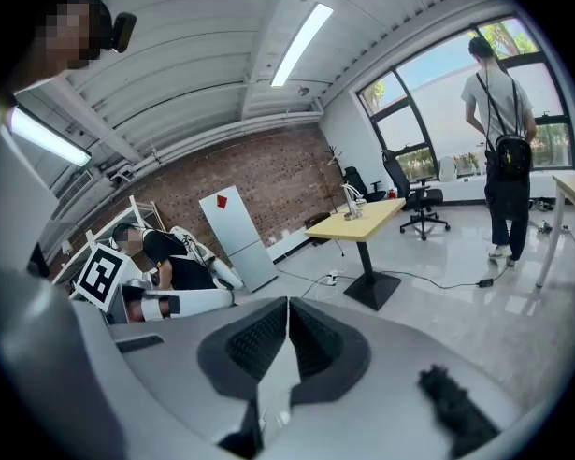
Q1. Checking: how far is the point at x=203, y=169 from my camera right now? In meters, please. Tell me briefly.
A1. Around 2.17m.

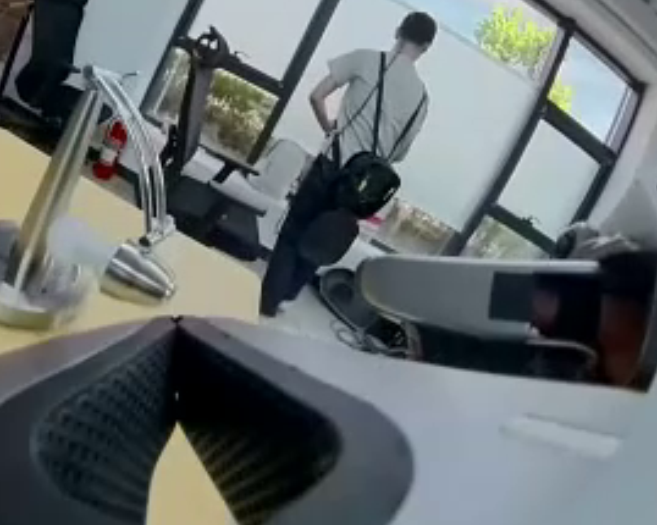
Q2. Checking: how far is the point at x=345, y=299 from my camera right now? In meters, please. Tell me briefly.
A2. Around 2.69m.

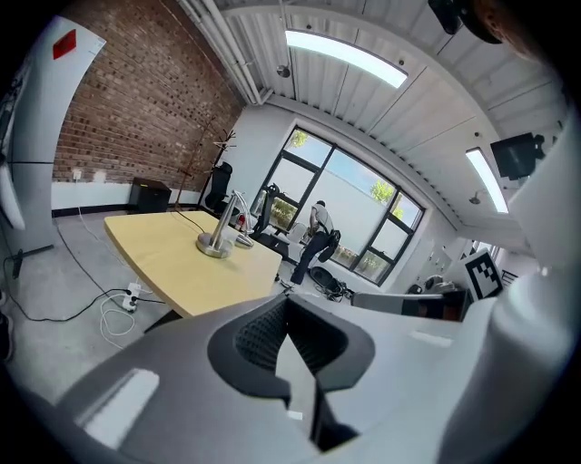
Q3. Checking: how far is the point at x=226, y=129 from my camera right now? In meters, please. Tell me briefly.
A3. Around 2.30m.

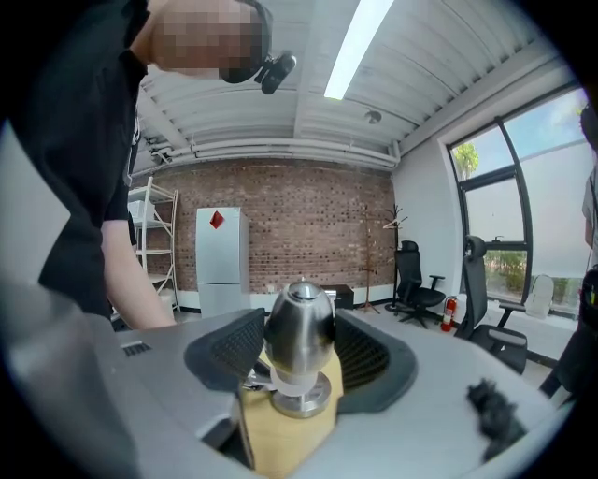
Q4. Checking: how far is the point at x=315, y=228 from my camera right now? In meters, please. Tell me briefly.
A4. Around 2.19m.

